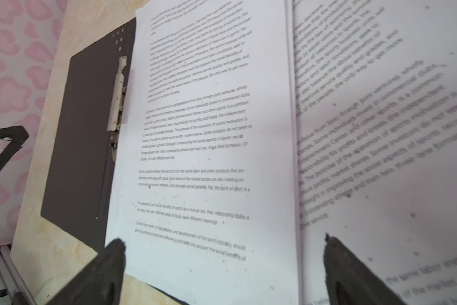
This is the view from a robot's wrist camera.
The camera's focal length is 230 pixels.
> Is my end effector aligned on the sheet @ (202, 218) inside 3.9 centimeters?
Nope.
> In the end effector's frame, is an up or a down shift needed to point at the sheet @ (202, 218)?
Move the gripper down.
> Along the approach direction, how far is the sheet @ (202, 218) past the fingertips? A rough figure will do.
Close to 0.08 meters.
